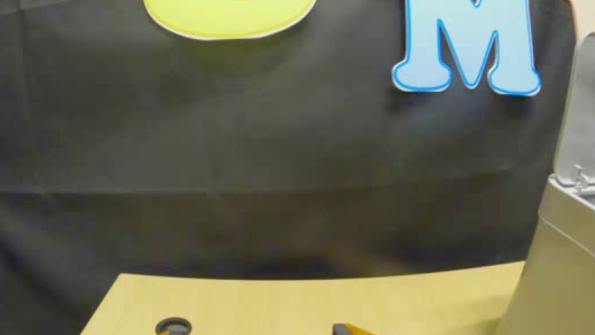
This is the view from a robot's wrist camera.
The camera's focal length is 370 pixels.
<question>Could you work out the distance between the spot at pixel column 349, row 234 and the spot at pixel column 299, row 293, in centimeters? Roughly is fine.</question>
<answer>16</answer>
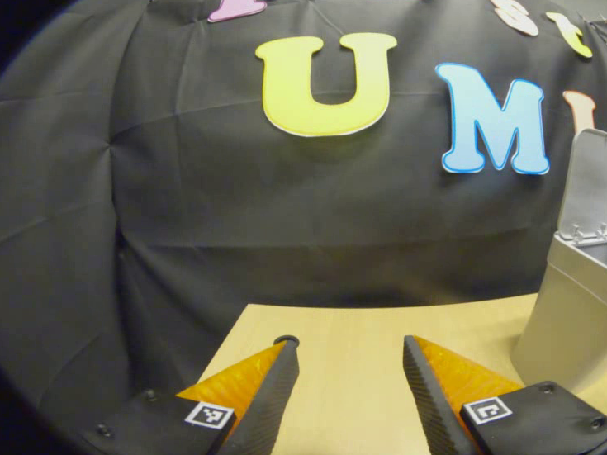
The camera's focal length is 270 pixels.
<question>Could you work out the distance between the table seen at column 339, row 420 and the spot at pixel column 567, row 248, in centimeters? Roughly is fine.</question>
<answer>47</answer>
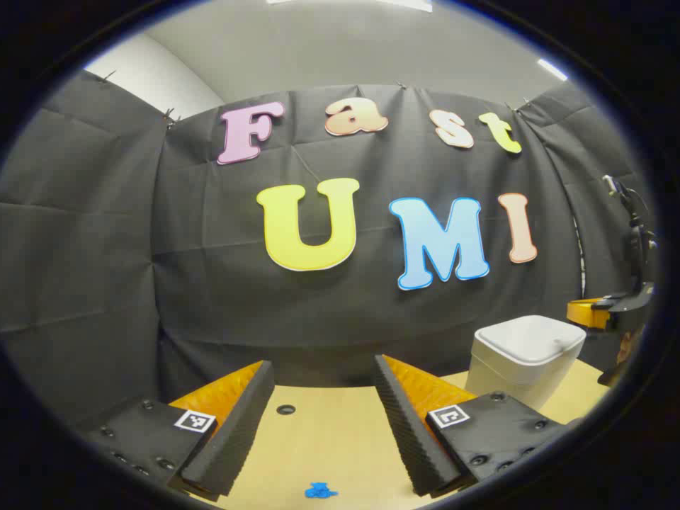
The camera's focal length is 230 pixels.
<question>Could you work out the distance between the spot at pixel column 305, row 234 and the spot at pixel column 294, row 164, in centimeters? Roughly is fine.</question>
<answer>32</answer>
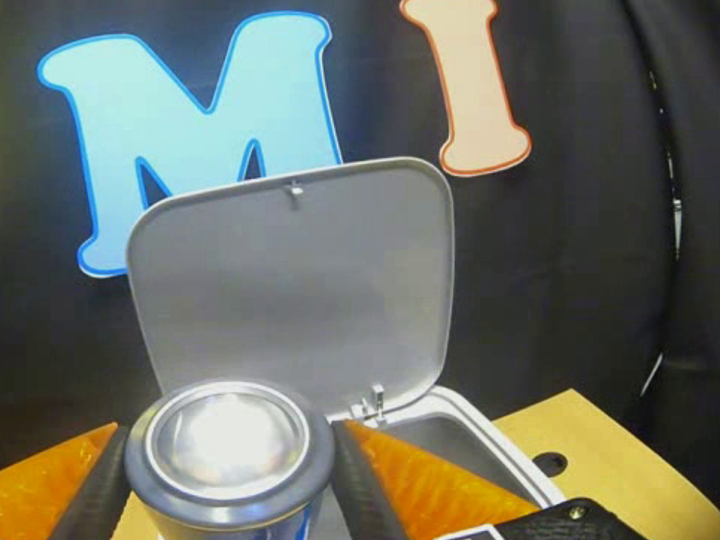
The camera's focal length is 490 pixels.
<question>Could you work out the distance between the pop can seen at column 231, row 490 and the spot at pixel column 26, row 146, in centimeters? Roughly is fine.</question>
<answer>48</answer>
